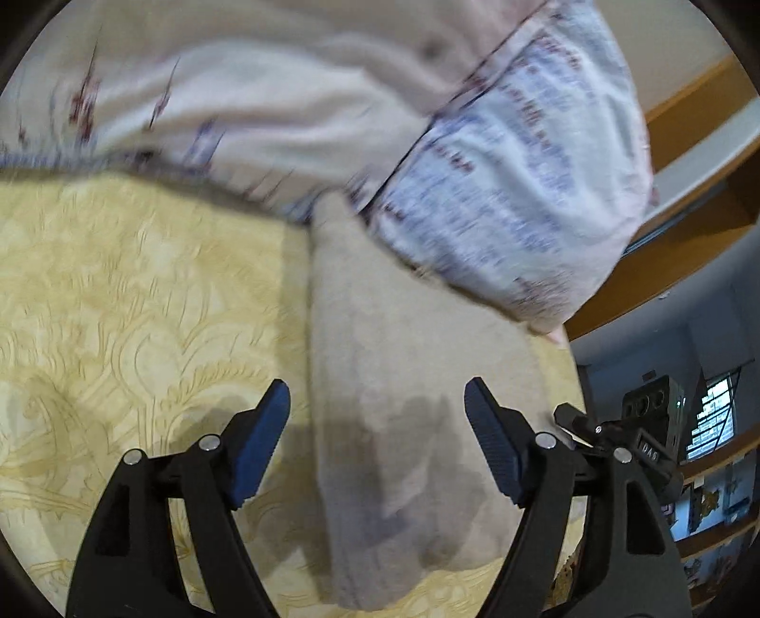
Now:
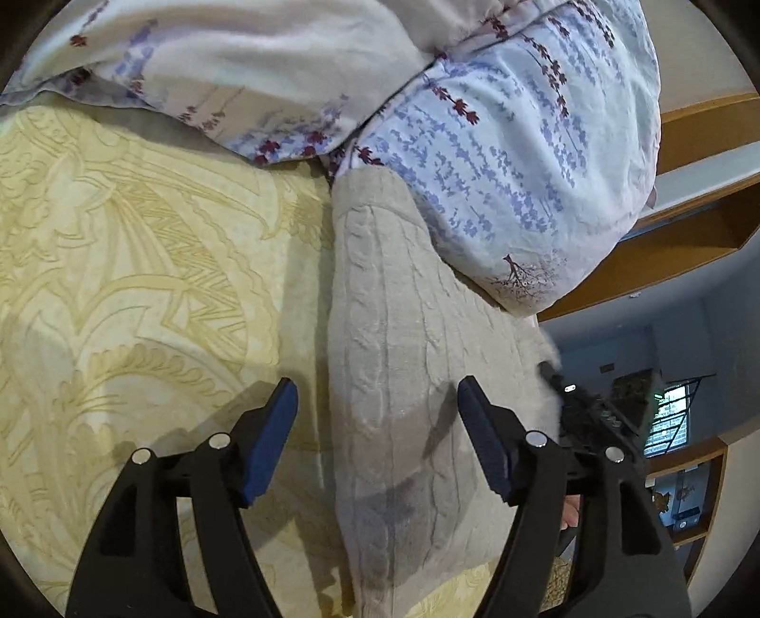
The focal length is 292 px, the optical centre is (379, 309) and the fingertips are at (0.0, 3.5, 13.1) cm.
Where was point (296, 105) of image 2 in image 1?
[332, 179]
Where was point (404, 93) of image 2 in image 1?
[411, 157]
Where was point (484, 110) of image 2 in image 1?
[477, 159]
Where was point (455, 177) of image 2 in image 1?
[462, 218]
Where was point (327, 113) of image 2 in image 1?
[355, 181]
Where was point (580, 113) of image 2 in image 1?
[560, 141]
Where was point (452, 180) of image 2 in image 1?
[461, 221]
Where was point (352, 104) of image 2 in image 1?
[372, 172]
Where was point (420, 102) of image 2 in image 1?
[425, 161]
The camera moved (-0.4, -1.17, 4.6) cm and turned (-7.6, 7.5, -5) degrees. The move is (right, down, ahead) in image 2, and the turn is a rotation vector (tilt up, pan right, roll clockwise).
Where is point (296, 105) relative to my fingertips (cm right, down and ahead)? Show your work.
Match in image 1: (332, 179)
Lens distortion: too large to triangulate
Depth: about 11.3 cm
Right of the camera: about -4.1 cm
Down from the camera: about -10.0 cm
From the fingertips = (right, down, depth) - fingertips = (-4.1, -10.0, 11.3) - (0.0, 3.5, 13.1) = (-4.1, -13.5, -1.8) cm
Would the fingertips close on that exact spot? no
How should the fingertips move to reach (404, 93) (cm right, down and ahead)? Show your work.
Match in image 1: (411, 157)
Lens distortion: too large to triangulate
Depth: about 14.7 cm
Right of the camera: about 1.6 cm
Down from the camera: about -13.6 cm
From the fingertips = (right, down, depth) - fingertips = (1.6, -13.6, 14.7) - (0.0, 3.5, 13.1) = (1.6, -17.1, 1.6) cm
Would the fingertips close on that exact spot? no
